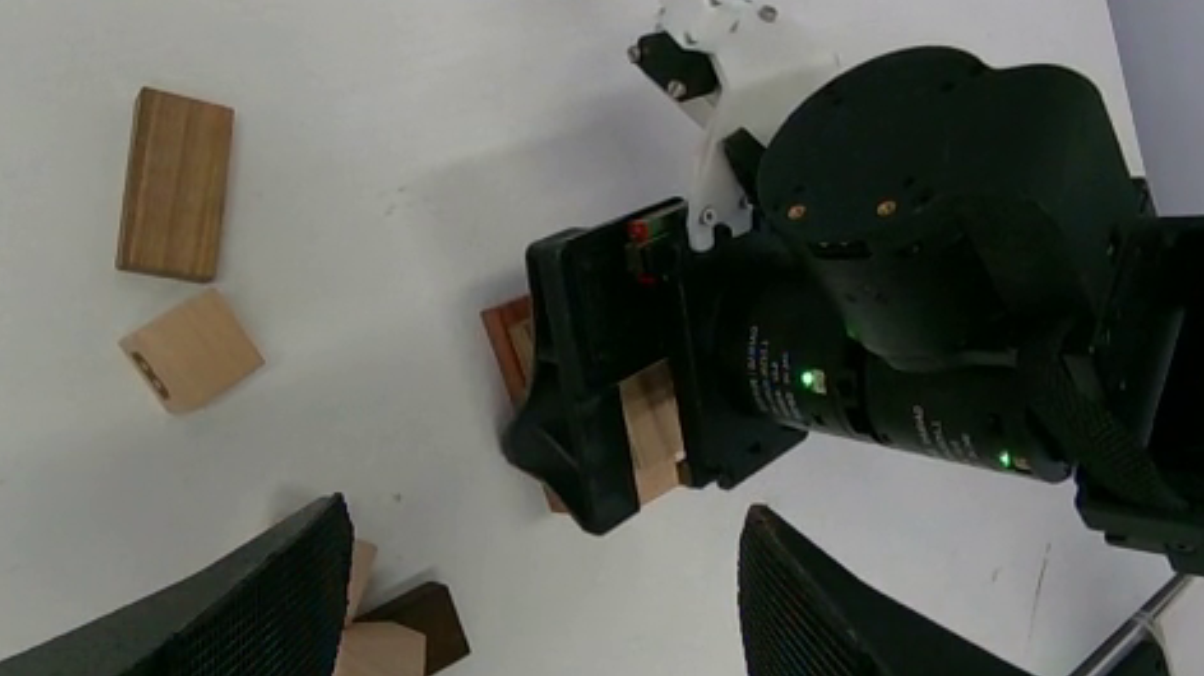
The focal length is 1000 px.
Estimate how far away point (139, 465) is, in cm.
33.0
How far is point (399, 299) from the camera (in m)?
0.38
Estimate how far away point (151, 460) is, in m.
0.33
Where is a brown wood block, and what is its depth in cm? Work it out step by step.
Position in the image: (169, 225)
Edges: (164, 277), (187, 98)
Apparent span = sqrt((187 - 164)^2 + (277 - 98)^2) = 180 px
Actual span: about 6.1 cm
Distance from the camera = focal length * actual span / apparent span = 1000 * 6.1 / 180 = 33.9 cm
